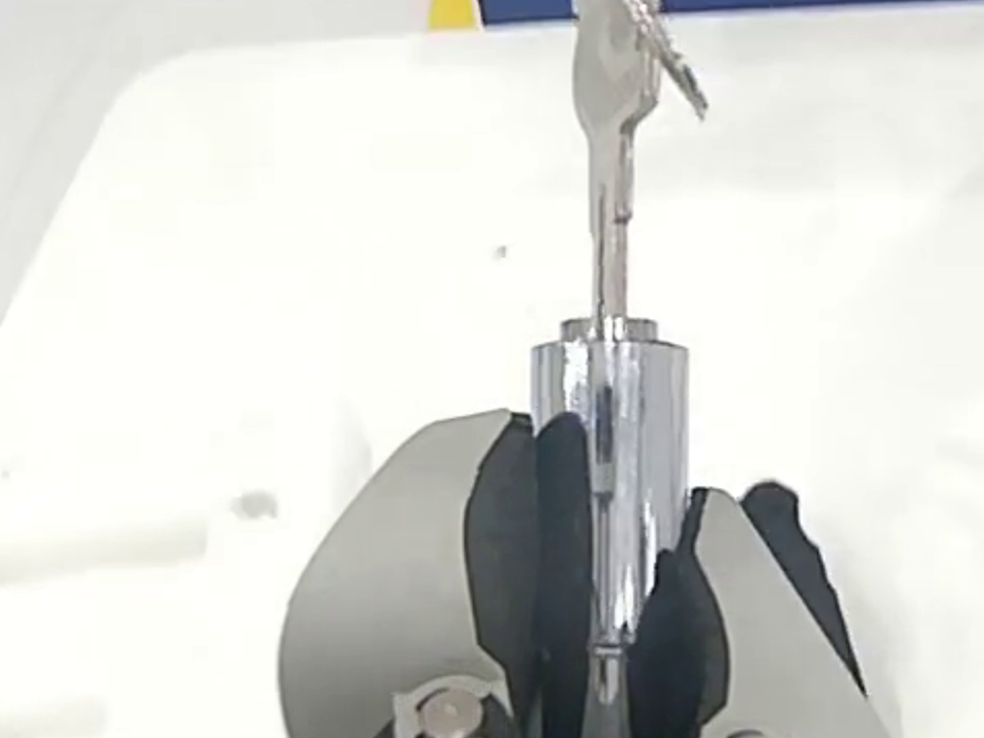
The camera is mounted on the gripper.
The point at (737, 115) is 0 in above the work surface.
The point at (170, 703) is 1 in above the work surface.
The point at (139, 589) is 1 in above the work surface.
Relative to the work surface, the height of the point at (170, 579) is 1 in.
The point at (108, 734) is 1 in above the work surface.
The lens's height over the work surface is 12 in.
